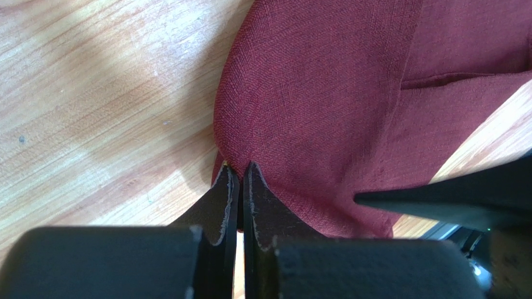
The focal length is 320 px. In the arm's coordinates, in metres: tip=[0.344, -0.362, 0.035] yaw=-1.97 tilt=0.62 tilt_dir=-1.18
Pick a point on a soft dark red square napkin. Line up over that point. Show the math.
Soft dark red square napkin: at (337, 60)
Where the gripper would land: (222, 146)
Gap right in the picture: about 0.068 m
Gap up in the picture: about 0.040 m
Picture right, in the arm's axes = (cos(yaw), sin(yaw)) = (cos(-1.97), sin(-1.97)) = (-0.389, -0.921)
Picture up, in the arm's axes = (-sin(yaw), cos(yaw)) = (0.921, -0.389)
Move = gap right * picture right + gap up * picture up = 0.068 * (-0.389, -0.921) + 0.040 * (0.921, -0.389) = (0.010, -0.078) m
Target = tip + move = (0.344, -0.362) + (0.010, -0.078) = (0.354, -0.440) m
Length of the move = sqrt(0.010^2 + (-0.078)^2) = 0.079 m
Lined up already (within 0.02 m)? 0.079 >= 0.02, so no
